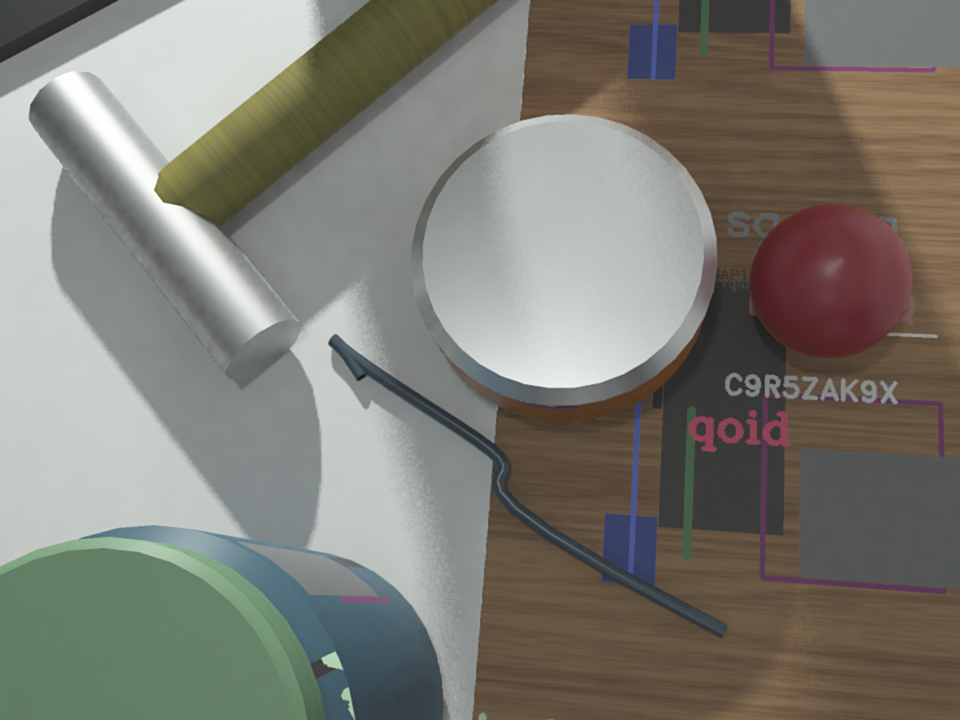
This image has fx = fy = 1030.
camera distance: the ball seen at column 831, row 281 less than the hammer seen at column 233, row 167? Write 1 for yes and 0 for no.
1
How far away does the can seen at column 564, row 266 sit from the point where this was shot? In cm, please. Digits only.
28.2
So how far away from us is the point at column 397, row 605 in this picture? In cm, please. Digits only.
27.5
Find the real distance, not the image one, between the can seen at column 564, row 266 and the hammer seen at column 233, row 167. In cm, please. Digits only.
10.8
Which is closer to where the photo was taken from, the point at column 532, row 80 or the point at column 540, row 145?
point at column 540, row 145
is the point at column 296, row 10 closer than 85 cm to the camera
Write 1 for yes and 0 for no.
1
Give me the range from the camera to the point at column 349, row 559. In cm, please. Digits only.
29.9
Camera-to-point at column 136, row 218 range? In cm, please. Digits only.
31.0
